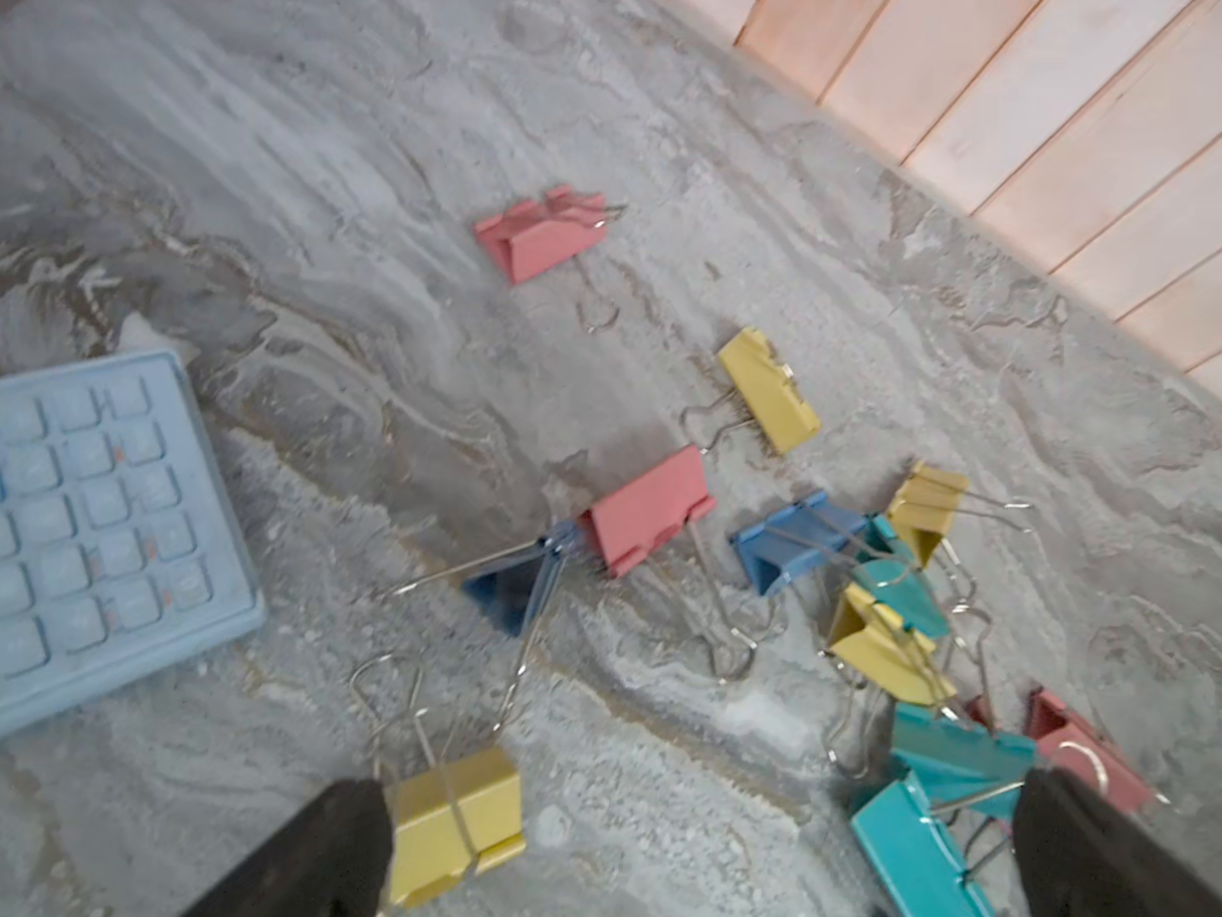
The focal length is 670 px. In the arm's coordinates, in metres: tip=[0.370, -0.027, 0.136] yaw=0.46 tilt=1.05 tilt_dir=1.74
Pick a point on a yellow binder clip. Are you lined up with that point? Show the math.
Yellow binder clip: at (455, 809)
Where the gripper would land if it went straight down: (524, 809)
Gap right in the picture ≈ -0.019 m
Gap up in the picture ≈ -0.001 m
Picture right, in the arm's axes = (cos(yaw), sin(yaw)) = (cos(0.46), sin(0.46)) = (0.896, 0.444)
Picture up, in the arm's axes = (-sin(yaw), cos(yaw)) = (-0.444, 0.896)
Move = gap right · picture right + gap up · picture up = -0.019 · (0.896, 0.444) + (-0.001) · (-0.444, 0.896) = (-0.017, -0.009) m
New position = tip + move = (0.370, -0.027) + (-0.017, -0.009) = (0.353, -0.036) m
Distance to move = √((-0.017)² + (-0.009)²) = 0.019 m
Lined up (within 0.02 m)? 0.019 < 0.02, so yes
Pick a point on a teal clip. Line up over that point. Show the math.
Teal clip: at (907, 842)
Where the gripper would land if it went straight down: (524, 809)
Gap right in the picture ≈ 0.127 m
Gap up in the picture ≈ -0.009 m
Picture right, in the arm's axes = (cos(yaw), sin(yaw)) = (cos(0.46), sin(0.46)) = (0.896, 0.444)
Picture up, in the arm's axes = (-sin(yaw), cos(yaw)) = (-0.444, 0.896)
Move = gap right · picture right + gap up · picture up = 0.127 · (0.896, 0.444) + (-0.009) · (-0.444, 0.896) = (0.118, 0.048) m
New position = tip + move = (0.370, -0.027) + (0.118, 0.048) = (0.488, 0.021) m
Distance to move = √(0.118² + 0.048²) = 0.127 m
Lined up already (within 0.02 m)? 0.127 ≥ 0.02, so no
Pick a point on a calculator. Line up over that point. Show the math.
Calculator: at (4, 557)
Where the gripper would land if it went straight down: (524, 809)
Gap right in the picture ≈ -0.127 m
Gap up in the picture ≈ 0.047 m
Picture right, in the arm's axes = (cos(yaw), sin(yaw)) = (cos(0.46), sin(0.46)) = (0.896, 0.444)
Picture up, in the arm's axes = (-sin(yaw), cos(yaw)) = (-0.444, 0.896)
Move = gap right · picture right + gap up · picture up = -0.127 · (0.896, 0.444) + 0.047 · (-0.444, 0.896) = (-0.135, -0.014) m
New position = tip + move = (0.370, -0.027) + (-0.135, -0.014) = (0.235, -0.041) m
Distance to move = √((-0.135)² + (-0.014)²) = 0.136 m
Lined up already (within 0.02 m)? 0.136 ≥ 0.02, so no
